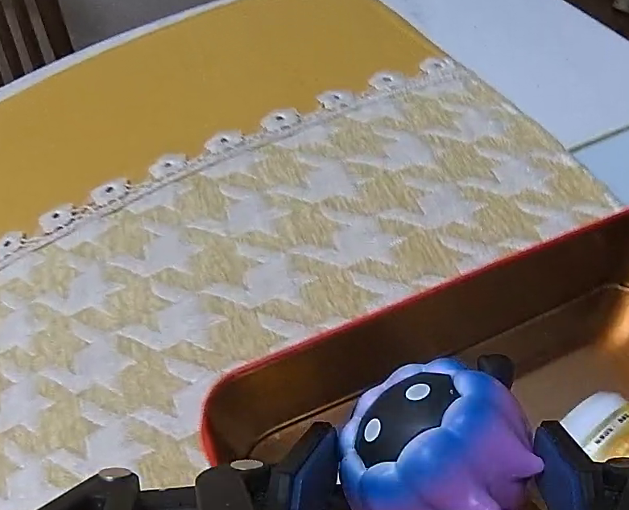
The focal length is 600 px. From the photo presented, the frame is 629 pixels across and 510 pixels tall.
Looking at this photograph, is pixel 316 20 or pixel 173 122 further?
pixel 316 20

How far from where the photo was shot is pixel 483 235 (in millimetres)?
275

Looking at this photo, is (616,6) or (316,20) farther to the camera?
(616,6)

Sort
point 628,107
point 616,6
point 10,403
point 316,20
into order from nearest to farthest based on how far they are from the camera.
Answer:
1. point 10,403
2. point 628,107
3. point 316,20
4. point 616,6

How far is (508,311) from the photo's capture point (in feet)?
0.701

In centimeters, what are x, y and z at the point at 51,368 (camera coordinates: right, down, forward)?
(-12.7, 5.1, 26.3)

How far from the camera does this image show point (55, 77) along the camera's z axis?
0.424 metres

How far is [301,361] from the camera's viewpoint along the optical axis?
0.604 feet

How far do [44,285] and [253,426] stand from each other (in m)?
0.162

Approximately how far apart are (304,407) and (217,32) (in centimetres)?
31.2

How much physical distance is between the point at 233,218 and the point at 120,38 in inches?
9.45

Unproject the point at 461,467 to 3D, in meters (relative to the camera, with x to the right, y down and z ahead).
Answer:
(0.029, 0.044, 0.117)

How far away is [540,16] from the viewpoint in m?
0.397

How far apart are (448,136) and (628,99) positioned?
4.93 inches

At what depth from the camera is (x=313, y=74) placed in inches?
14.57

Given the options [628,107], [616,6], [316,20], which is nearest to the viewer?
[628,107]

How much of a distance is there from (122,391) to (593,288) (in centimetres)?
20.5

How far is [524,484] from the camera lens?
12.1 cm

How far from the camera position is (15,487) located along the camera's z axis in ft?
0.749

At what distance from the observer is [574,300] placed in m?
0.227

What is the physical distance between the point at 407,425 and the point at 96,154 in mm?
292

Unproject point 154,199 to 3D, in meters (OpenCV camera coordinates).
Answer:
(-0.088, -0.030, 0.320)

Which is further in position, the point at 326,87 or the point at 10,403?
the point at 326,87
